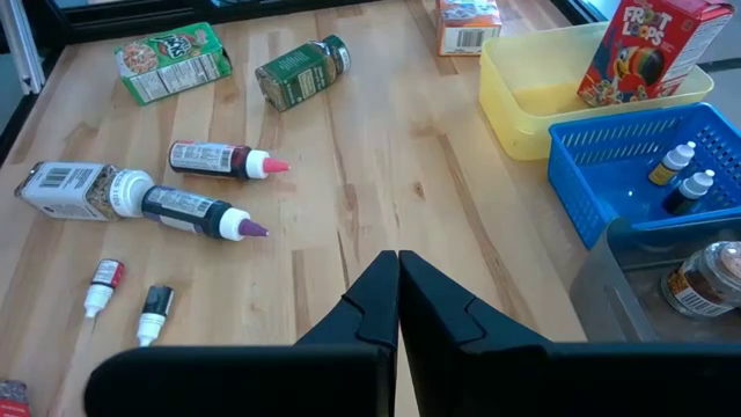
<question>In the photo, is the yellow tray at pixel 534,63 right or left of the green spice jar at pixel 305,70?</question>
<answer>right</answer>
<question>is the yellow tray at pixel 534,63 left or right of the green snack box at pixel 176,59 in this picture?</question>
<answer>right</answer>
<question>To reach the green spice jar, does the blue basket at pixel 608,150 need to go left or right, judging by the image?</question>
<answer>left</answer>
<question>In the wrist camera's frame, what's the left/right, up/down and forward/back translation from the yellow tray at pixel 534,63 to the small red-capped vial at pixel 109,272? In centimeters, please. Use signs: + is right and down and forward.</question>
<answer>(-40.4, +21.5, -9.8)</answer>
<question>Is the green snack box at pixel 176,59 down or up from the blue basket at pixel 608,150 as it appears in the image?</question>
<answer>up</answer>
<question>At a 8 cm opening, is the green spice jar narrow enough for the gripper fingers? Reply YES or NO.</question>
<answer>YES.</answer>
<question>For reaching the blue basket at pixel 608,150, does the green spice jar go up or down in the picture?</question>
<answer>down</answer>
